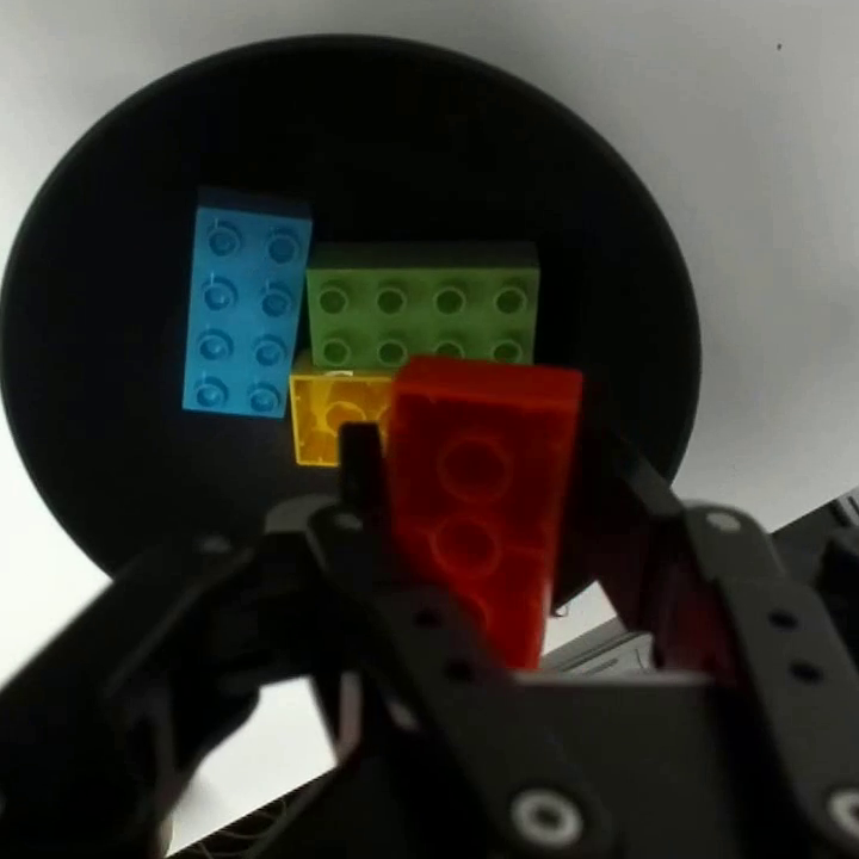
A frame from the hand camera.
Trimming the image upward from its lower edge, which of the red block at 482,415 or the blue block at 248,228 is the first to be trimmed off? The red block.
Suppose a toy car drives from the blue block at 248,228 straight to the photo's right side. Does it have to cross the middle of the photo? Yes.
